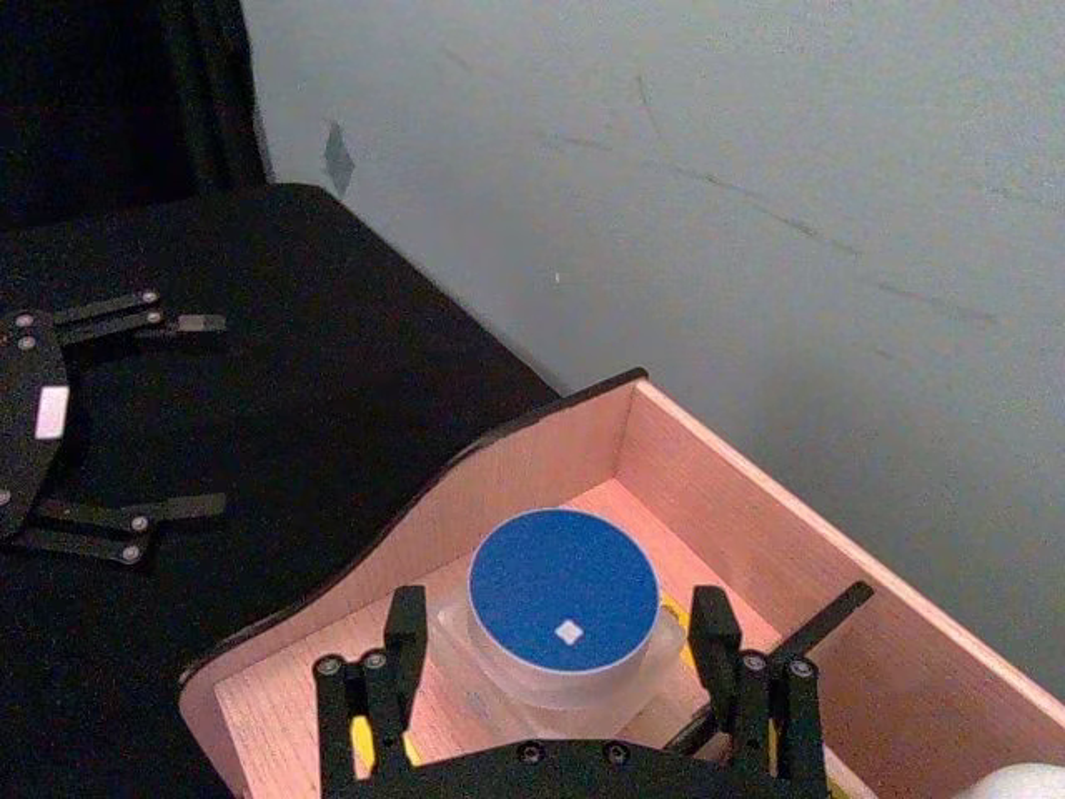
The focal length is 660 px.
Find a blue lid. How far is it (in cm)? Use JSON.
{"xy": [563, 590], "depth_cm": 17.3}
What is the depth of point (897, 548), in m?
0.295
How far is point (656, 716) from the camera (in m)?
0.209
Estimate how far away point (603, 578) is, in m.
0.176
